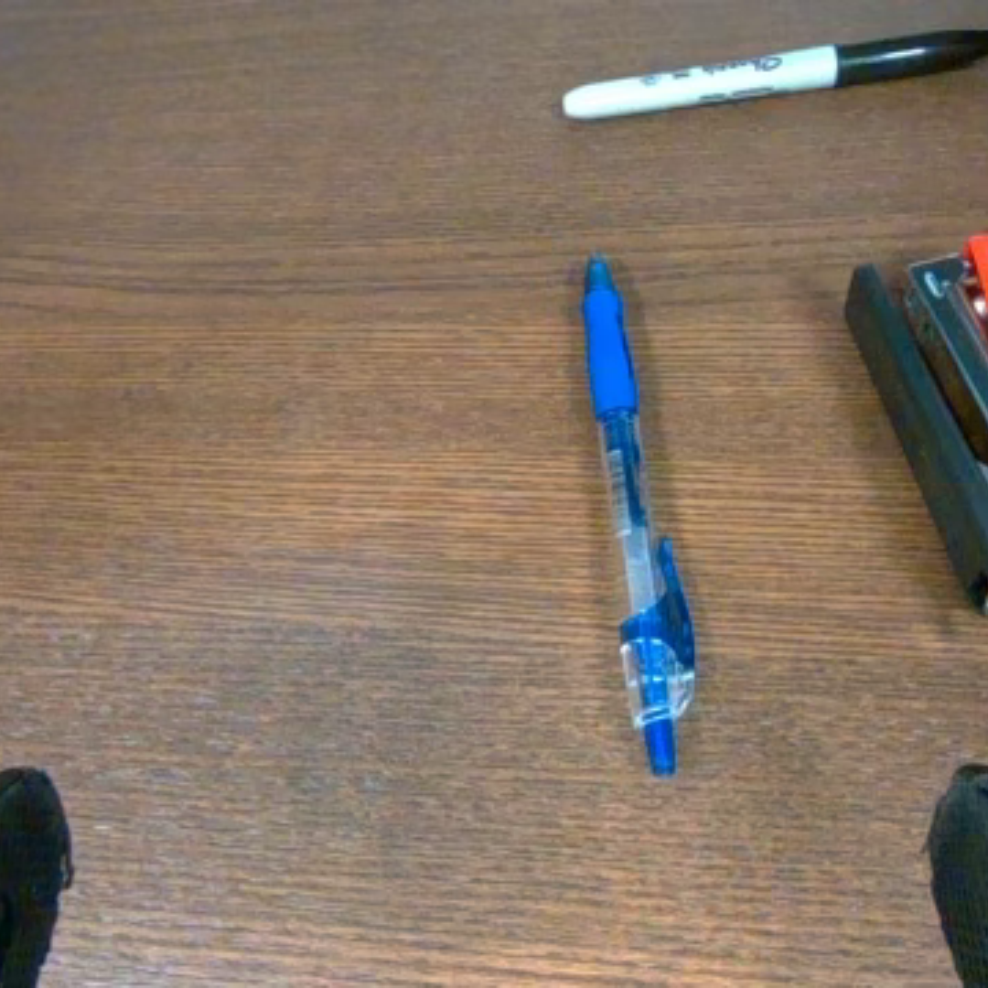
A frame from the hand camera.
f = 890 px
To line the gripper up with the stapler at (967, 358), it should move 10.8 cm to the right and 1.0 cm up.
The gap from the gripper tips to the blue pen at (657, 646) is around 10.3 cm.
The along-axis distance from the fingertips to the stapler works out to 13.0 cm.
With respect to the fingers, the marker at (827, 67) is located on the right.
